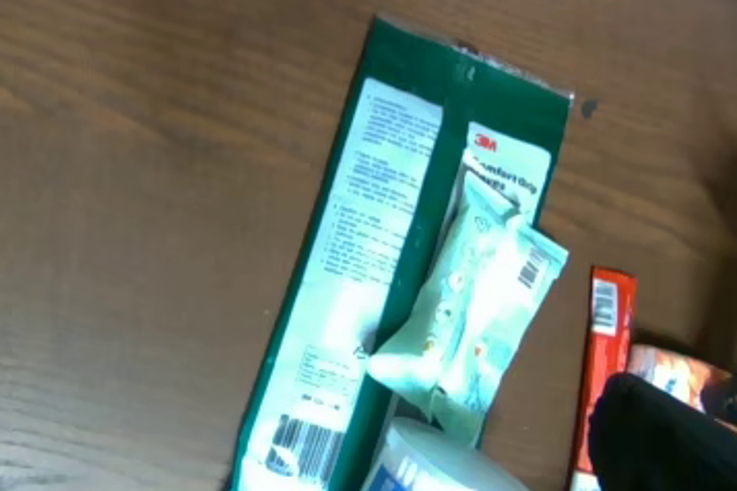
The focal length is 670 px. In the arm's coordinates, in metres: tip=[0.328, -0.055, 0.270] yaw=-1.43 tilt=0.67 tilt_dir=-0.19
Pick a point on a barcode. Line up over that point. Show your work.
Barcode: at (302, 452)
Going straight down, the gripper lands at: (150, 318)
Offset right in the picture ≈ 0.083 m
Offset up in the picture ≈ -0.069 m
Picture right, in the arm's axes = (cos(yaw), sin(yaw)) = (cos(-1.43), sin(-1.43)) = (0.140, -0.990)
Picture up, in the arm's axes = (-sin(yaw), cos(yaw)) = (0.990, 0.140)
Move = offset right * picture right + offset up * picture up = 0.083 * (0.140, -0.990) + (-0.069) * (0.990, 0.140) = (-0.057, -0.092) m
Goal = tip + move = (0.328, -0.055) + (-0.057, -0.092) = (0.271, -0.147) m
Distance to move = sqrt((-0.057)^2 + (-0.092)^2) = 0.108 m
Lined up before moving (within 0.02 m)? 0.108 >= 0.02, so no
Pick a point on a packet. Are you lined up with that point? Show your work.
Packet: at (444, 357)
Going straight down, the gripper lands at: (150, 318)
Offset right in the picture ≈ 0.150 m
Offset up in the picture ≈ -0.018 m
Picture right, in the arm's axes = (cos(yaw), sin(yaw)) = (cos(-1.43), sin(-1.43)) = (0.140, -0.990)
Picture up, in the arm's axes = (-sin(yaw), cos(yaw)) = (0.990, 0.140)
Move = offset right * picture right + offset up * picture up = 0.150 * (0.140, -0.990) + (-0.018) * (0.990, 0.140) = (0.003, -0.151) m
Goal = tip + move = (0.328, -0.055) + (0.003, -0.151) = (0.331, -0.206) m
Distance to move = sqrt(0.003^2 + (-0.151)^2) = 0.151 m
Lined up (within 0.02 m)? 0.151 >= 0.02, so no
